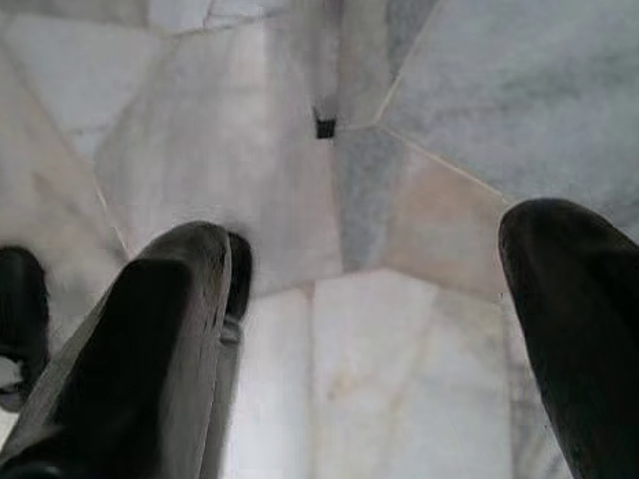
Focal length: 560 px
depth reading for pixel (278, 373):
684mm.
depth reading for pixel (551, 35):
663mm.
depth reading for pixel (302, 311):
676mm.
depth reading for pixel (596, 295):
74mm.
